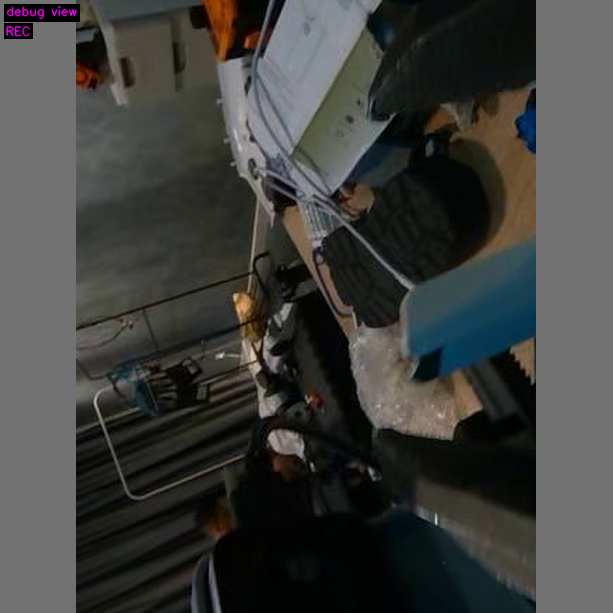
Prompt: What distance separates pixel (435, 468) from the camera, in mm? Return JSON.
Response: {"answer_mm": 82}

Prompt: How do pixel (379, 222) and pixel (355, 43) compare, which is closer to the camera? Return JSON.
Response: {"answer": "pixel (355, 43)"}

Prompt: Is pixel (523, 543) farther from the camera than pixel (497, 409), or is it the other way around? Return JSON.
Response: {"answer": "pixel (497, 409)"}

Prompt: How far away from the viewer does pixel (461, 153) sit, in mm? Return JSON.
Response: {"answer_mm": 420}

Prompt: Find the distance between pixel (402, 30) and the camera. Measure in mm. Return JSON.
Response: {"answer_mm": 85}

